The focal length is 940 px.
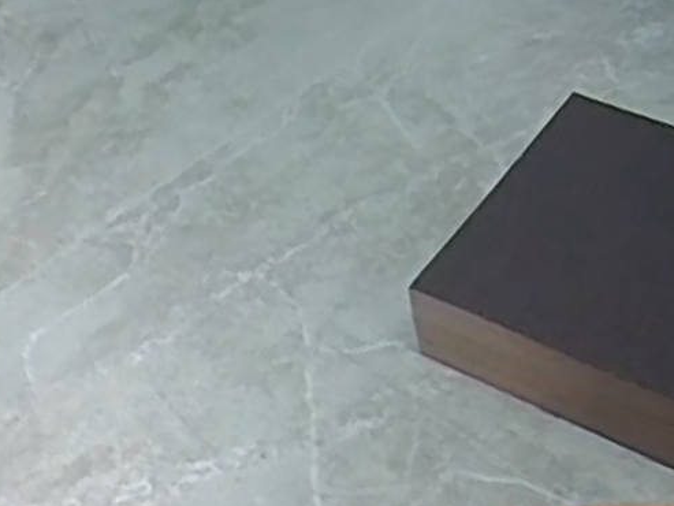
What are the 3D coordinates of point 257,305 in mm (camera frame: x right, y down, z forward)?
(-62, 42, 763)

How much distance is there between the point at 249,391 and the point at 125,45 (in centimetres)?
53.1

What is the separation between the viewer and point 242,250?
0.813 meters

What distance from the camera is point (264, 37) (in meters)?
1.047

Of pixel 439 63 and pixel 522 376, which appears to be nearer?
pixel 522 376

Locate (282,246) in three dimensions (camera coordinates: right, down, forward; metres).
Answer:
(-0.045, -0.005, 0.808)

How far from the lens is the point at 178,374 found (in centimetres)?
71.9

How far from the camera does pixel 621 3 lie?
3.351ft

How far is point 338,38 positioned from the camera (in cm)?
103.5

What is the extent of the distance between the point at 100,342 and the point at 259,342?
125 mm

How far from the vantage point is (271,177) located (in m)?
0.874

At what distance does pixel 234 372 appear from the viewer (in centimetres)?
70.7

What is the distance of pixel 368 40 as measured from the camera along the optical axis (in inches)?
40.22

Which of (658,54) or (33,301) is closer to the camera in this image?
(33,301)

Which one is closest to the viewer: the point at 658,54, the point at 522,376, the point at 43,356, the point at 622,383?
the point at 622,383

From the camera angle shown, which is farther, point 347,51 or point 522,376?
point 347,51

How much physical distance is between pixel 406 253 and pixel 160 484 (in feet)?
0.870

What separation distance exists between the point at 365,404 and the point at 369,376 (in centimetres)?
2.5

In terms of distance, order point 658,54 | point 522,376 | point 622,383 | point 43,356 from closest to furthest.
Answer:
point 622,383 → point 522,376 → point 43,356 → point 658,54

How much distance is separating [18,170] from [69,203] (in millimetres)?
84

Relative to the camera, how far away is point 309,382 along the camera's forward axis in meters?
0.693

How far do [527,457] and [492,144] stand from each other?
1.114 feet

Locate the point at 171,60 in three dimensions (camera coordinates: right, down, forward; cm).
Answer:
(-17.6, -20.7, 104.0)
